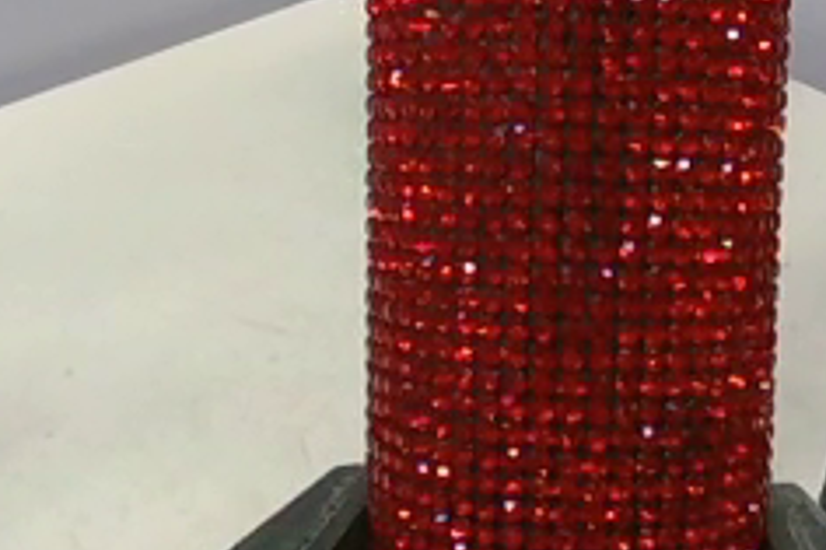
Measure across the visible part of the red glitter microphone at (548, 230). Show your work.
Actual span ≈ 3.5 cm
Endpoints: (371, 229), (774, 233)
Span in the image = √((774 - 371)² + (233 - 229)²) = 403 px
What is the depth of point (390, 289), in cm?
11.8
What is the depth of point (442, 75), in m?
0.11
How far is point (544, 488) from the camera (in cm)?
11.2
